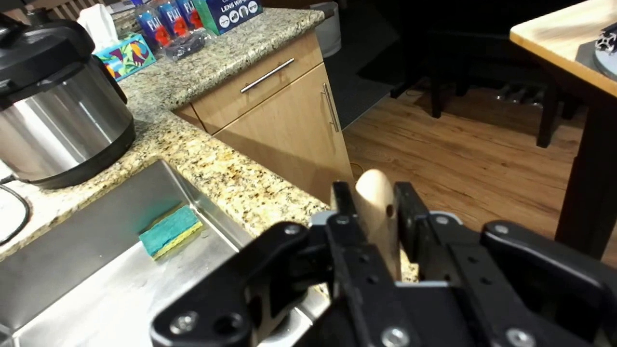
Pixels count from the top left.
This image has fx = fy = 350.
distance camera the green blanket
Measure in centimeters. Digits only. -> Can't see any green blanket
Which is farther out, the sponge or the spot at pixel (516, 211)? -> spot at pixel (516, 211)
